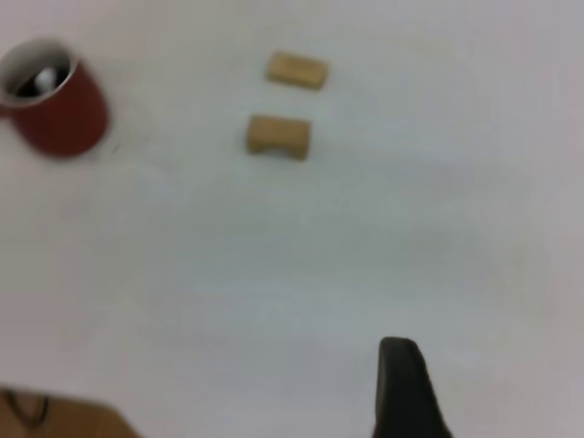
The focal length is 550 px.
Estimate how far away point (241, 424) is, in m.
0.454
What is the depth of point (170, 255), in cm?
52.4
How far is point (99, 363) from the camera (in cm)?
47.9
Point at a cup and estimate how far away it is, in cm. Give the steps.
Pixel: (64, 120)
Edges: (19, 131), (84, 66)
Apparent span = sqrt((84 - 19)^2 + (131 - 66)^2) = 92 px
Real span: about 9.1 cm
Distance = focal length * real span / apparent span = 550 * 9.1 / 92 = 54.4 cm
